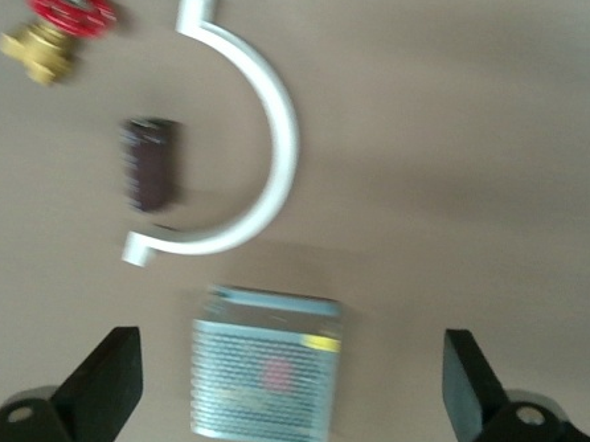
**Give me the width of the dark brown electrolytic capacitor, please.**
3.4 centimeters.

**How long do you think the dark brown electrolytic capacitor is?**
6.4 centimeters.

**i need the depth for the dark brown electrolytic capacitor**
34.4 centimeters.

**What is the distance between the camera and the white curved bracket?**
31.6 centimeters.

**I'd like the distance from the camera to the red-handled brass valve.**
30.2 centimeters.

